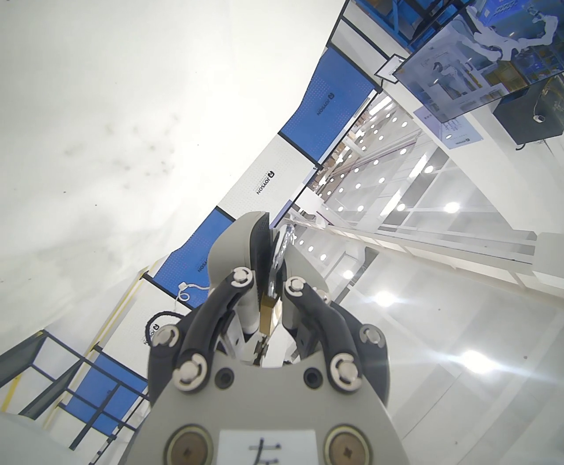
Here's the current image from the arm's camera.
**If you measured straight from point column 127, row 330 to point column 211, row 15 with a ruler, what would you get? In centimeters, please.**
around 437.4 cm

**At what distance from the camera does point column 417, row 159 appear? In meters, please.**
around 8.926 m

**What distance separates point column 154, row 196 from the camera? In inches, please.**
around 9.3 in

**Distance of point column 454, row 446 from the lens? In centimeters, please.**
around 393.8 cm

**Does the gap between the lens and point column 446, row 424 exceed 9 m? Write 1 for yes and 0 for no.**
0

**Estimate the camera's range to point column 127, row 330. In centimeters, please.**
around 334.9 cm

